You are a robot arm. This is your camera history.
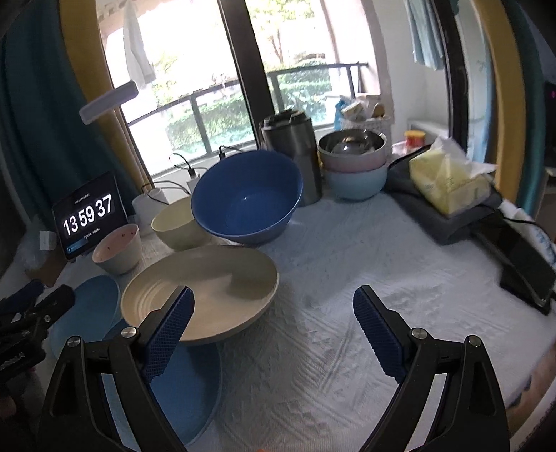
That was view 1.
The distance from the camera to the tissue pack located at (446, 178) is 9.2 in.
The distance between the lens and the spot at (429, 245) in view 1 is 9.5 in.
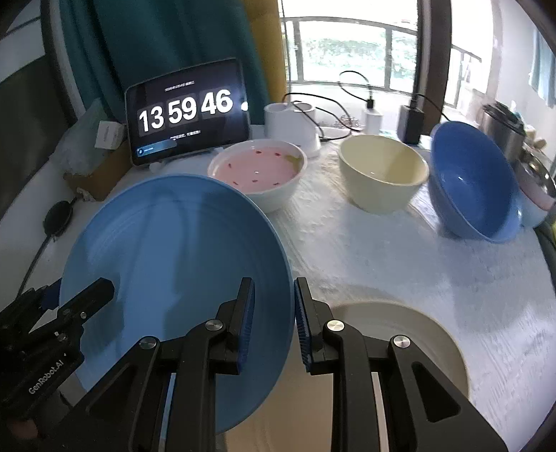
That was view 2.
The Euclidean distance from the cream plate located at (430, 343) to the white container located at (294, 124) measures 14.3 in.
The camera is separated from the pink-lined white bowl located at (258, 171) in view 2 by 11.8 in.
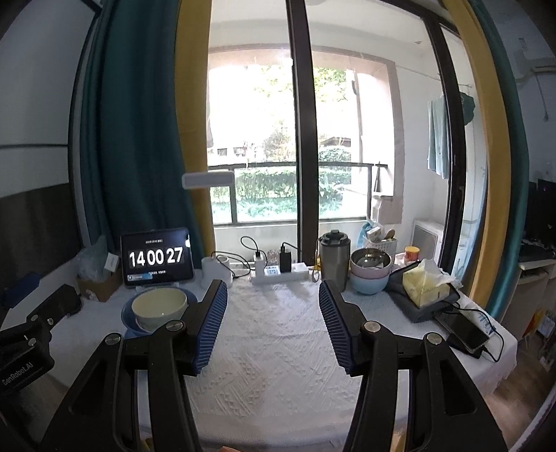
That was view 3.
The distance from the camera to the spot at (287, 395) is 11.2 in.
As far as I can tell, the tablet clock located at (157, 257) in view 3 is 24.8 in from the camera.
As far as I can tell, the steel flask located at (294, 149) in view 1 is 13.2 in from the camera.
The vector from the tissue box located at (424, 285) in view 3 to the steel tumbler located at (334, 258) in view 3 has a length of 9.9 in.
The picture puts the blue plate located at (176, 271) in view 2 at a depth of 5.8 in.
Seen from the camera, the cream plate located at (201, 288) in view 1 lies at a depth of 10.8 in.
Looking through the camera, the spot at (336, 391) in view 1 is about 5.6 in away.
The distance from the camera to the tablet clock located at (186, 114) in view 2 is 13.6 in.
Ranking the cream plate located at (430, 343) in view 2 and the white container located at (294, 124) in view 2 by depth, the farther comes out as the white container.
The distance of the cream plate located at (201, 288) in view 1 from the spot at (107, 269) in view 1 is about 8.4 in.
